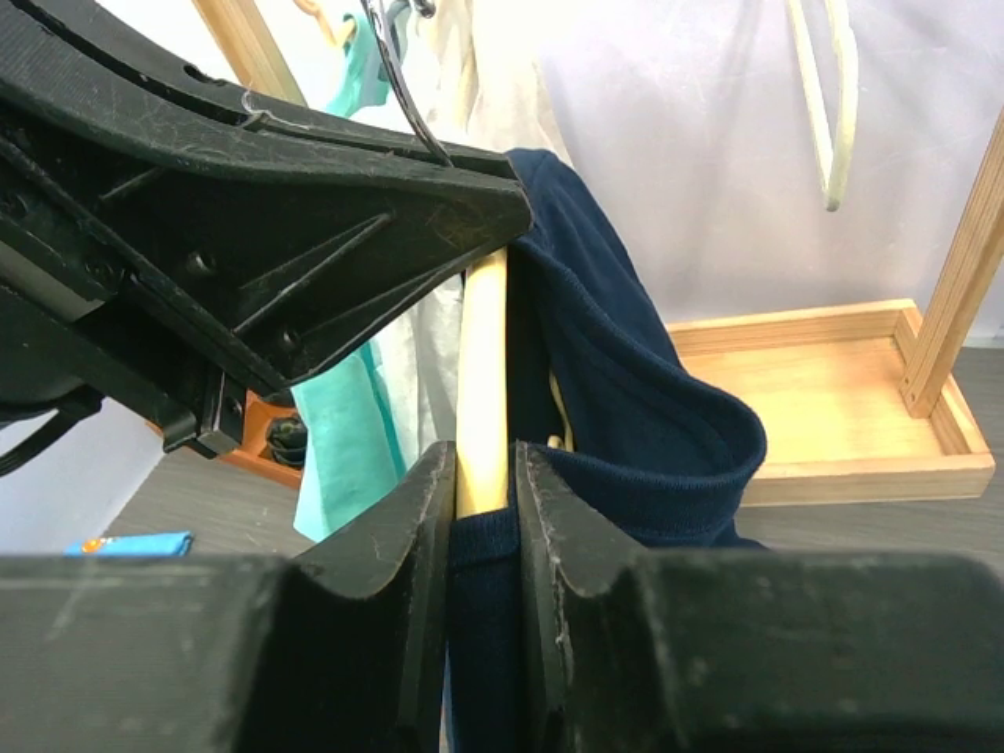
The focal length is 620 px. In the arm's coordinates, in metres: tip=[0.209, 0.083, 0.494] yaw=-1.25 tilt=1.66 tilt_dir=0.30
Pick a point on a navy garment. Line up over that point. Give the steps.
Navy garment: pixel (667, 454)
Spot straight below the gripper: (484, 457)
Error right in the image ≈ 0.046 m
Error up in the image ≈ 0.026 m
Image right, in the arm's axes = (cos(yaw), sin(yaw)) = (cos(-1.25), sin(-1.25)) = (0.315, -0.949)
Image up, in the arm's axes = (-sin(yaw), cos(yaw)) = (0.949, 0.315)
Move = error right × image right + error up × image up = 0.046 × (0.315, -0.949) + 0.026 × (0.949, 0.315) = (0.039, -0.035) m
Target = tip + move = (0.209, 0.083) + (0.039, -0.035) = (0.248, 0.048) m
Length of the move = √(0.039² + (-0.035)²) = 0.052 m
Lined up before the move (within 0.02 m)? 0.052 ≥ 0.02, so no
